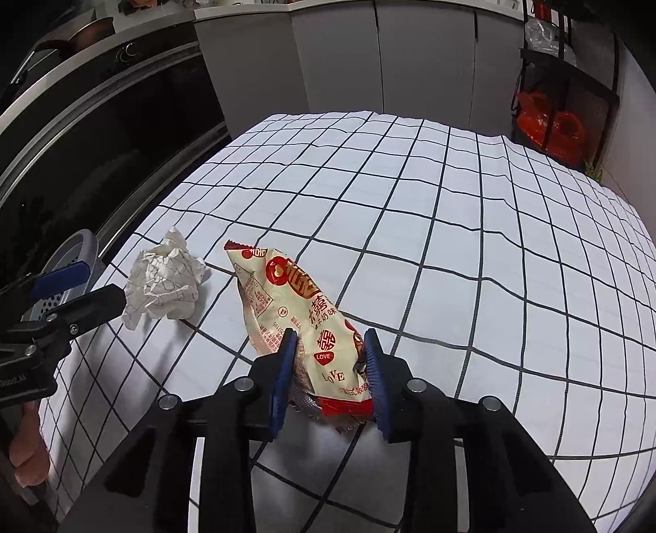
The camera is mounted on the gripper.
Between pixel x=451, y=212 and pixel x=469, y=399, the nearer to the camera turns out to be pixel x=469, y=399.
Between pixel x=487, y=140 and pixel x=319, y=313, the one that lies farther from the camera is pixel x=487, y=140.
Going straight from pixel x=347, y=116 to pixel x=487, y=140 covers 0.20 metres.
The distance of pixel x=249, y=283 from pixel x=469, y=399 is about 0.13 metres.
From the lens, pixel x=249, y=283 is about 0.13 metres away.
